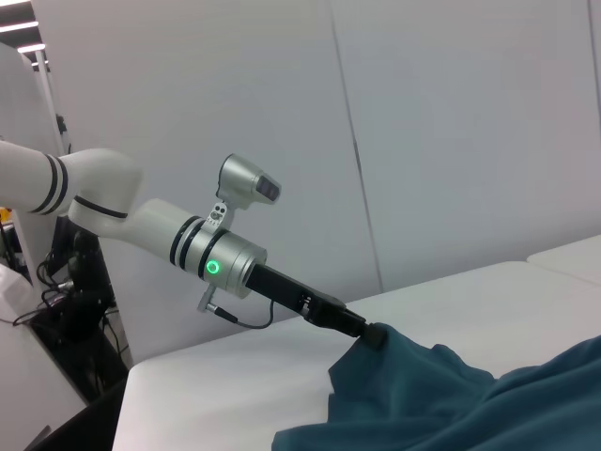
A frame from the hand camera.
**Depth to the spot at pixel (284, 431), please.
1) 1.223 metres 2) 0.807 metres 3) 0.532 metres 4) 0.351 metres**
3)

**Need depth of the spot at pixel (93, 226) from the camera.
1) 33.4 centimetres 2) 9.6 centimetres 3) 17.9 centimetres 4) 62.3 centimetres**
4)

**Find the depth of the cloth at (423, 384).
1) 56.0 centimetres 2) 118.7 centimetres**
1)

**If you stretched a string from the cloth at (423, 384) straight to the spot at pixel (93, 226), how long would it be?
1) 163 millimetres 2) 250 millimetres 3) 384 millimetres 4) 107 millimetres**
3)

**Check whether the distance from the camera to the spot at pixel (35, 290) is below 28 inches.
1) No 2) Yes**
1)

